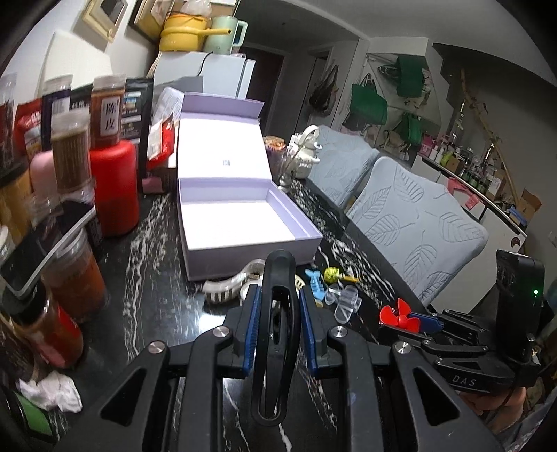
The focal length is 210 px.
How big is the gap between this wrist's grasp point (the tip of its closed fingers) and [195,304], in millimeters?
174

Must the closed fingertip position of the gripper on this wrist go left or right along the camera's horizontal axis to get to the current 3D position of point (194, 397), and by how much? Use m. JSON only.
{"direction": "left", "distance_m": 0.024}

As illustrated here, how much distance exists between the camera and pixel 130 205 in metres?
0.300

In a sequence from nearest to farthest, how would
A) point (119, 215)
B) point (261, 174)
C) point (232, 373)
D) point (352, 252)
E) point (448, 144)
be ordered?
point (232, 373) → point (119, 215) → point (352, 252) → point (261, 174) → point (448, 144)

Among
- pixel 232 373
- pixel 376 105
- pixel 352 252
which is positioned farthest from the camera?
pixel 376 105

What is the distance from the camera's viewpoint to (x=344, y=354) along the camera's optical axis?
66 millimetres

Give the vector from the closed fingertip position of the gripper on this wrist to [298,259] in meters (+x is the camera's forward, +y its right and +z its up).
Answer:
(0.233, 0.037, -0.006)

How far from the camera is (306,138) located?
651 millimetres

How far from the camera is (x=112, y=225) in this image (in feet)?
0.925

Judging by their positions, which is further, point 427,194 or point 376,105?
point 376,105

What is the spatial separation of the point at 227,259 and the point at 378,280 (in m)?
0.296

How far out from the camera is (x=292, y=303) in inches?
4.59

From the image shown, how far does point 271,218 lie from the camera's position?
1.542 feet

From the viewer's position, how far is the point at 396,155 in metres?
2.170

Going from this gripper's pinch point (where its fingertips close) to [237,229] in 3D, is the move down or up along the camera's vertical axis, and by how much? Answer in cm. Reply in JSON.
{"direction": "up", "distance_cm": 4.6}

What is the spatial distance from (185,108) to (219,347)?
1.875 feet

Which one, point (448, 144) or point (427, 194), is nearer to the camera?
point (427, 194)

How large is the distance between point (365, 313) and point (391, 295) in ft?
0.296

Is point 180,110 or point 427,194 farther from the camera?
point 427,194

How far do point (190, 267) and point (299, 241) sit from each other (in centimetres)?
16.9

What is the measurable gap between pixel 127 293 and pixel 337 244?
16.16 inches

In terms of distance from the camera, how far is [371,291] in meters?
0.358

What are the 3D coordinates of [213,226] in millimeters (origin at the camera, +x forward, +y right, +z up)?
(393, -120, 16)

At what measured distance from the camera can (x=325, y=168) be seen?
0.968m

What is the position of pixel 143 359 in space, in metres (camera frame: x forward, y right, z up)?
(0.056, -0.048, -0.045)

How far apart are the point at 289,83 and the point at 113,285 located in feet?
12.544

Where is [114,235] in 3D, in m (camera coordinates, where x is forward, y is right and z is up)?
(0.292, -0.284, 0.000)
